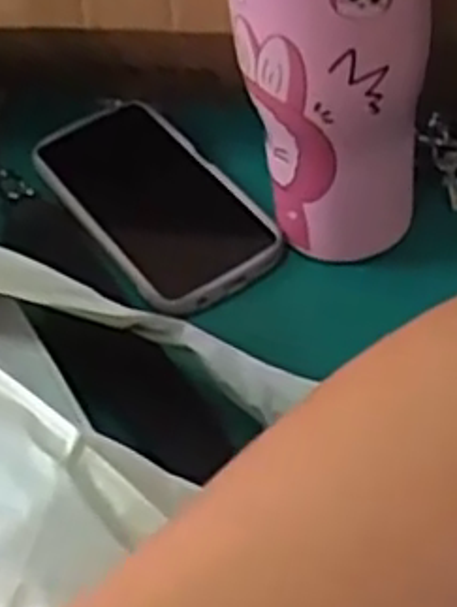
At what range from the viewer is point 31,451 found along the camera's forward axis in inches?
13.09

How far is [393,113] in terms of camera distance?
0.50 m

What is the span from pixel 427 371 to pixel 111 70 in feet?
1.32

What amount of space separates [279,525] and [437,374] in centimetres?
5.8

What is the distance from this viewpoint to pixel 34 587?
12.25 inches

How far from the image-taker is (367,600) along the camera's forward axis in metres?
0.27

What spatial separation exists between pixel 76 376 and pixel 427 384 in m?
0.24

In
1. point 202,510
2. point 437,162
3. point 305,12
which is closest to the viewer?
point 202,510

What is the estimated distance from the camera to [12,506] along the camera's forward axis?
1.059 feet

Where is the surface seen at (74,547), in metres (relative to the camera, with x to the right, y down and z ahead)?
(-0.045, 0.071, 0.317)

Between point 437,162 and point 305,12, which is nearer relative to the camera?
point 305,12

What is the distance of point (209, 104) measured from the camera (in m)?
0.64

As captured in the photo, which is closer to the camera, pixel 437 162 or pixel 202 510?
pixel 202 510

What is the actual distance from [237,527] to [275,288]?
11.87 inches

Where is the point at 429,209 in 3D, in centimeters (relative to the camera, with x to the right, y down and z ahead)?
(11.2, -5.3, 57.6)

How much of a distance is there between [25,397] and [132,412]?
0.14m

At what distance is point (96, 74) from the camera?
64.1 centimetres

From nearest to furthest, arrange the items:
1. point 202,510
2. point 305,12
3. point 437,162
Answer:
point 202,510, point 305,12, point 437,162

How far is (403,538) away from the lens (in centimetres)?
27.5

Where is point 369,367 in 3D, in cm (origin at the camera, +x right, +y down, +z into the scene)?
(4.0, 1.8, 29.4)

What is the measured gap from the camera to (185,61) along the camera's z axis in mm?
606

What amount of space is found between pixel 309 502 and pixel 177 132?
39.4cm
